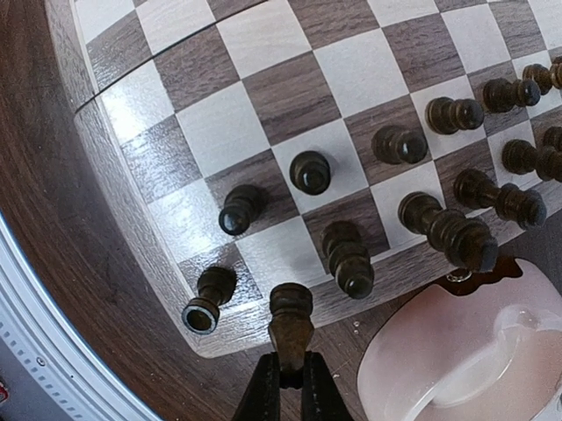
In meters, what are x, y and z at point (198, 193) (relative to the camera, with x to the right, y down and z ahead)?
(-0.036, -0.006, 0.121)

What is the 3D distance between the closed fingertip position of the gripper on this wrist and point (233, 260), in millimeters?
54

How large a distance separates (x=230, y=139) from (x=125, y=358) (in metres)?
0.18

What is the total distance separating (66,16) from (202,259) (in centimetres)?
14.5

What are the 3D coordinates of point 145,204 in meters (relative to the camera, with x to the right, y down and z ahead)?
(-0.062, -0.001, 0.123)

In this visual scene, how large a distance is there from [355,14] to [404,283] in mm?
120

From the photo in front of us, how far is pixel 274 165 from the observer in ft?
0.38

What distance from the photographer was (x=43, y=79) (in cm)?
13.3

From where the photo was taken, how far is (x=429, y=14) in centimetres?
9.9

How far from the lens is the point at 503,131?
10.9cm

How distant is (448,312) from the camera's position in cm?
13.2

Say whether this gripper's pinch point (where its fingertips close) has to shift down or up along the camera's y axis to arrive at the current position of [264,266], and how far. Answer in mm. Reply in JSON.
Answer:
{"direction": "up", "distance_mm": 29}

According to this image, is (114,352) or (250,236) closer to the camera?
(250,236)

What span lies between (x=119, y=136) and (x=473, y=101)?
0.14 meters

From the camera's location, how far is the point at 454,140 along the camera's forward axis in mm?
112

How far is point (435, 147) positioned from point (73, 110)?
0.17m

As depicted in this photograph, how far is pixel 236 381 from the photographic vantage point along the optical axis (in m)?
0.17

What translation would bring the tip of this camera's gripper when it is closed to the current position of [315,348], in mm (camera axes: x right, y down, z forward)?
(17, 31, 74)

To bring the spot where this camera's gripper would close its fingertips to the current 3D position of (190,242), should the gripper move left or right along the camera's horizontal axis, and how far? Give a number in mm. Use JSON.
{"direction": "left", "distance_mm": 43}

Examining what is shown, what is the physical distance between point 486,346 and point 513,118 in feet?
0.35

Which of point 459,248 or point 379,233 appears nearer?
point 459,248

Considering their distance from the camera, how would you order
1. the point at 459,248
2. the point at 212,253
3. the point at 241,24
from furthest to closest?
the point at 212,253 > the point at 241,24 > the point at 459,248

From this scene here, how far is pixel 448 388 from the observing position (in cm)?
17.1

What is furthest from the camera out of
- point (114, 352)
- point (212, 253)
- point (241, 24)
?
point (114, 352)

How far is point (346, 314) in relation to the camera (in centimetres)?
13.3

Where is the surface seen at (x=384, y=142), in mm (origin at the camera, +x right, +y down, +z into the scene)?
(36, -24, 103)

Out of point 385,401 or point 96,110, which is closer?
point 96,110
